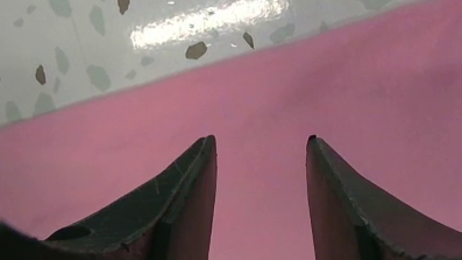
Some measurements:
forward gap from the fingertips along the gripper's pointing direction to the pink cloth near (436, 95):
51 mm
the pink cloth near (436, 95) side relative to gripper (left/right):
right
